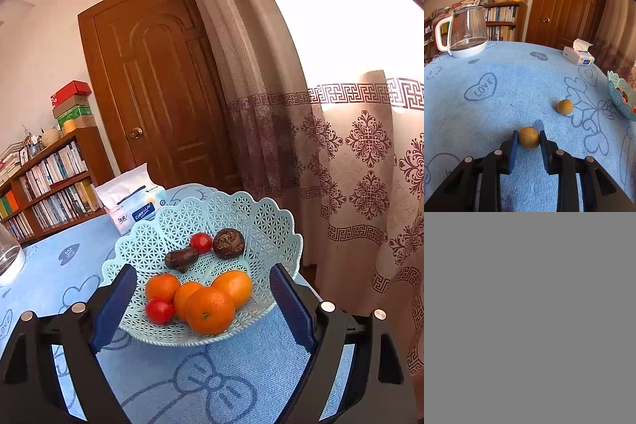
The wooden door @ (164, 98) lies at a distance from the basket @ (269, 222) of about 112.9 cm.
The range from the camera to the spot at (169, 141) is 116.8 cm.
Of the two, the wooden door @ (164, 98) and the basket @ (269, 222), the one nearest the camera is the basket.
